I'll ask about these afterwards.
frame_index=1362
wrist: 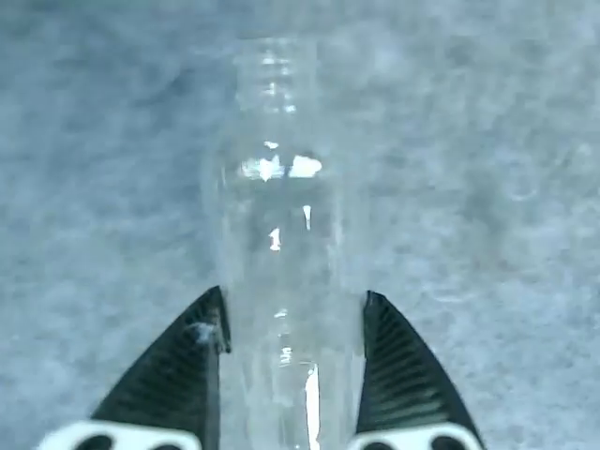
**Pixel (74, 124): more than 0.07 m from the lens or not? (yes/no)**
Yes.

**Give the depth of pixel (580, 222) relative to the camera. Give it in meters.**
0.138

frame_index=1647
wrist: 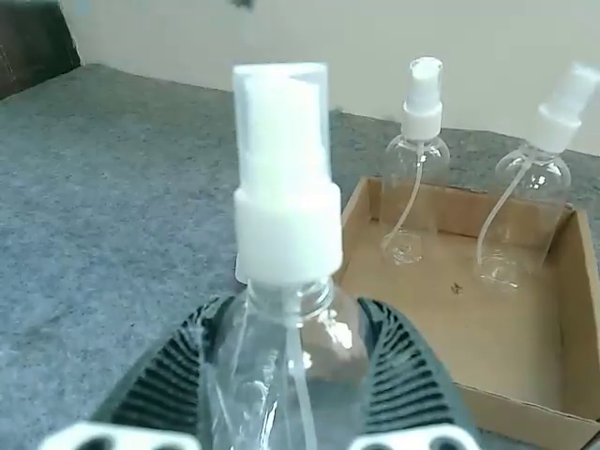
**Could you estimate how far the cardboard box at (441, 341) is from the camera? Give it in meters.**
0.259

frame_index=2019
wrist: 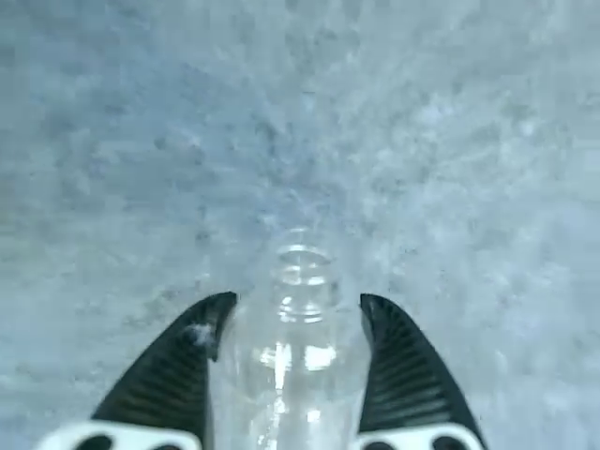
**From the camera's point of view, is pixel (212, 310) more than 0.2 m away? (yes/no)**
No.

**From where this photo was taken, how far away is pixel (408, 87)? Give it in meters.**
0.115

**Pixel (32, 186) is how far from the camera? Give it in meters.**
0.132

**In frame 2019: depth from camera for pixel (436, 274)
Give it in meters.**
0.140

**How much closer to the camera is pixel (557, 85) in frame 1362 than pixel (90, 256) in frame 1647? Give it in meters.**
0.214

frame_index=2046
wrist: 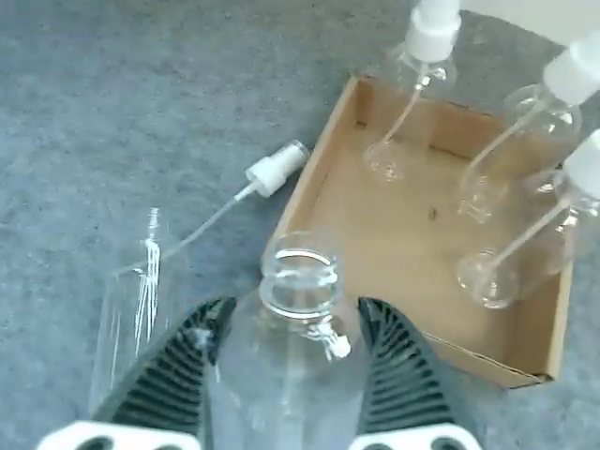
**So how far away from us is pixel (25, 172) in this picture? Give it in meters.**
0.287

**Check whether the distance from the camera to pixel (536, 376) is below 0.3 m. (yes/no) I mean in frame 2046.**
Yes.

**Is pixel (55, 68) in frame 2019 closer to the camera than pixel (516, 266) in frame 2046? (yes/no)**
Yes.

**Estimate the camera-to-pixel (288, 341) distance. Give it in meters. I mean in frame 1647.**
0.095

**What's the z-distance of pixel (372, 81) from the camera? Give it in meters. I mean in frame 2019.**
0.114

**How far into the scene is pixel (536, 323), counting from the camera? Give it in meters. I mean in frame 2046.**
0.227

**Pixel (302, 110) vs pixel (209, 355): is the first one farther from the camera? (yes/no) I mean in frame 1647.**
No.

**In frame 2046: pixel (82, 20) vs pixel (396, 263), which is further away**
pixel (82, 20)

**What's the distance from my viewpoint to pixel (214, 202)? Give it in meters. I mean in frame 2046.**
0.283

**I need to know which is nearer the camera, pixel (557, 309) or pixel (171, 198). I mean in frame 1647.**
pixel (557, 309)

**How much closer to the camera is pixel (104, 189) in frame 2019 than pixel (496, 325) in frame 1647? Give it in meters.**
0.134

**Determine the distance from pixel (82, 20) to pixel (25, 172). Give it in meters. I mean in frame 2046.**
0.160

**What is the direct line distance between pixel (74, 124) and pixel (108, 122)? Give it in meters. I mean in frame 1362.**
0.011

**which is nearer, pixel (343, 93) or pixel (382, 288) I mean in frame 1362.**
pixel (343, 93)

